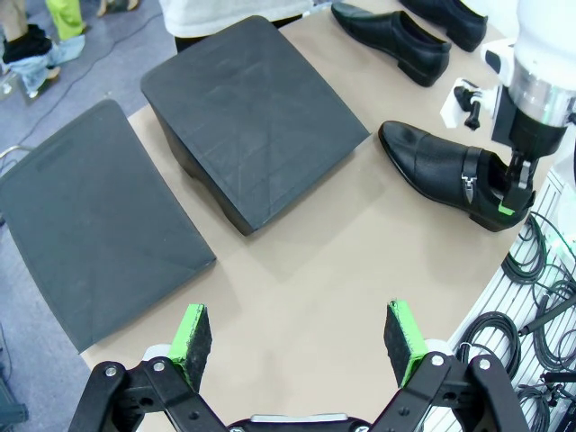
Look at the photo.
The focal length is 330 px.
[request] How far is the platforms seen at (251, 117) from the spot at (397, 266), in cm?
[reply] 28.4 cm
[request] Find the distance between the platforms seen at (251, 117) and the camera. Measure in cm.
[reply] 39.7 cm
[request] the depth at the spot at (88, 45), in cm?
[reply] 167.4 cm
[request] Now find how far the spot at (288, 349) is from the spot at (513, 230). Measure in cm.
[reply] 43.1 cm
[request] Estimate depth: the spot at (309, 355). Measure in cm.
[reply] 39.3 cm
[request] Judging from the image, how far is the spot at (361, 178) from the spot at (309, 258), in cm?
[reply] 14.7 cm
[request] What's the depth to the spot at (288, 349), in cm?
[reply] 39.4 cm
